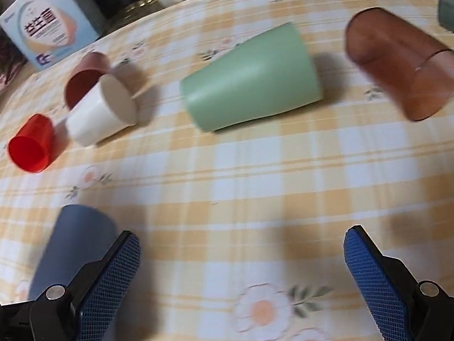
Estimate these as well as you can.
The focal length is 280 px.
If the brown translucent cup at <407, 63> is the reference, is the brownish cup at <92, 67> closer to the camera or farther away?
Farther.
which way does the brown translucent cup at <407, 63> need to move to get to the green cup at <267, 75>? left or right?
Left.
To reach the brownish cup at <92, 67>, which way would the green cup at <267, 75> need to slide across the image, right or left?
Left.
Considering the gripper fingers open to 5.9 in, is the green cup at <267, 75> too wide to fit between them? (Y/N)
N.
